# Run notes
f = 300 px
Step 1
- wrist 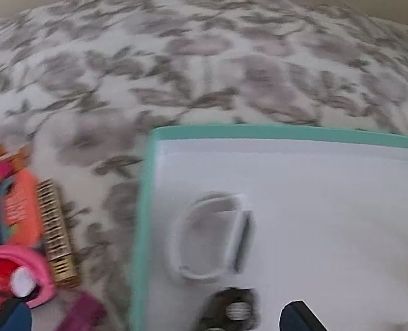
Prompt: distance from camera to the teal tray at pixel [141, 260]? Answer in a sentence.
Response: The camera is 17.1 centimetres from the teal tray at pixel [141, 260].

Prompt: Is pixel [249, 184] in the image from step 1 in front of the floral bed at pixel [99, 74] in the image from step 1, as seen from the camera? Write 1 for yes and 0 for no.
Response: 1

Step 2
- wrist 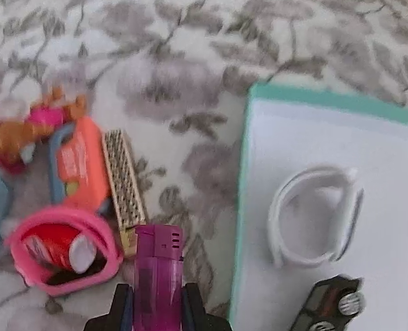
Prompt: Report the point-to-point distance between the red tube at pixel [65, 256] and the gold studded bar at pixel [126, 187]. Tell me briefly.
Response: About 5.3 centimetres, straight-line.

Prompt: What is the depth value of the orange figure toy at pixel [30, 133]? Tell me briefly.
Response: Depth: 18.1 centimetres.

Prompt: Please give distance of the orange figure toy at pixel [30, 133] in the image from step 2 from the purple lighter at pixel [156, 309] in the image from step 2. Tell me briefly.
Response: Around 14.8 centimetres, point to point.

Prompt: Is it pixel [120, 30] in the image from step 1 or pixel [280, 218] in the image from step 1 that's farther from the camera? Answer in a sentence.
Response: The more distant is pixel [120, 30] in the image from step 1.

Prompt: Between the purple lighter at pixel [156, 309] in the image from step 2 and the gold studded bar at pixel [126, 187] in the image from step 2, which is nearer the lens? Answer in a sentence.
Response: The nearer one is the purple lighter.

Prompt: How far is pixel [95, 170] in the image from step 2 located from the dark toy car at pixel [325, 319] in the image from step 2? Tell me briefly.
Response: Approximately 15.2 centimetres.

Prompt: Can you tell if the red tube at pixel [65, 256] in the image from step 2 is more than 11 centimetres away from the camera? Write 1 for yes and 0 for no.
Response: 1

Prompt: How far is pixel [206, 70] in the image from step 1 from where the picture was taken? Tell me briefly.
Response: Roughly 29.4 centimetres from the viewpoint.

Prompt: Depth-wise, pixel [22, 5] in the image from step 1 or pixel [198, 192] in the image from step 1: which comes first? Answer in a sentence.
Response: The nearer one is pixel [198, 192] in the image from step 1.

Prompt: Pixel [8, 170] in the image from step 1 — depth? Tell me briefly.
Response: Close to 21.5 centimetres.

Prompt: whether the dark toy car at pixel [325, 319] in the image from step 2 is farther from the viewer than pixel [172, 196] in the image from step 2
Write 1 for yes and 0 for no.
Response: 0

